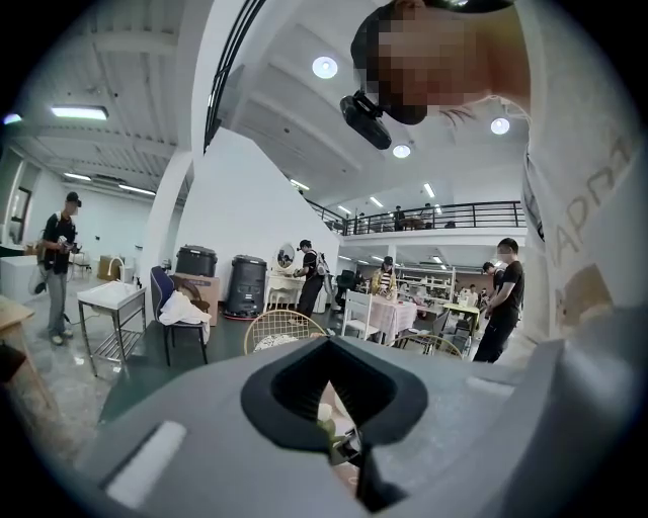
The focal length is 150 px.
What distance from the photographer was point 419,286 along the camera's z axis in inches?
167.99

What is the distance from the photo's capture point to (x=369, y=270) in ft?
30.59

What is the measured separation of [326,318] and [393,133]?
6.37 meters

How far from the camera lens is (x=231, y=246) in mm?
2722

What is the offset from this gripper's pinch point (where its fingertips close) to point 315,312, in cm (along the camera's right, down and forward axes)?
(-25.0, 121.8, 346.2)

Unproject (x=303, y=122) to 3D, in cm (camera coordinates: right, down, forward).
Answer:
(-80.9, -500.9, 444.1)

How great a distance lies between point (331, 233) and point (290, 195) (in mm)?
1638

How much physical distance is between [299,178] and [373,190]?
413.7cm

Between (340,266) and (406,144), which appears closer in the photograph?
(406,144)

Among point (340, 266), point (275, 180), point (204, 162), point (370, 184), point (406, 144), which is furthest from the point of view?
point (340, 266)

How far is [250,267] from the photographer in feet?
7.59

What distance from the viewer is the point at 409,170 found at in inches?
197.81

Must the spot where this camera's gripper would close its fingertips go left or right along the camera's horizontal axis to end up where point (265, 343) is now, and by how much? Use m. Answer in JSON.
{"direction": "left", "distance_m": 0.341}

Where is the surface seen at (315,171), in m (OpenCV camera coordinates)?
(-0.507, -4.470, 7.074)

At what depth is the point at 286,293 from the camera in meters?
3.28

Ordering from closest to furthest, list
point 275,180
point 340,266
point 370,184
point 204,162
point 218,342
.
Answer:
point 218,342, point 204,162, point 275,180, point 370,184, point 340,266

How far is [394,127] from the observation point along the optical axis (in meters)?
4.00

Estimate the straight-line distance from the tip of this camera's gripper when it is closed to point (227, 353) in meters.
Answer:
1.84

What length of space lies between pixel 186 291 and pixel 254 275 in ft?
3.40

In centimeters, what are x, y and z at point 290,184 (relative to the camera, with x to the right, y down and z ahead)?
(-87.6, -186.8, 351.4)

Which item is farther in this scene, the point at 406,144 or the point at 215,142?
the point at 406,144

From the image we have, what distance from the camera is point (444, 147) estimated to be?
3.86 m

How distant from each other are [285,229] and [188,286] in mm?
2341

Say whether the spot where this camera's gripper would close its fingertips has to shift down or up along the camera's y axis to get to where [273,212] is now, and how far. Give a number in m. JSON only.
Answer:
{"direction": "up", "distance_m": 1.116}

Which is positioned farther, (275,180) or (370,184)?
(370,184)

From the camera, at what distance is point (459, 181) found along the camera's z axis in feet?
12.66

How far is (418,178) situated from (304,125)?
467.9cm
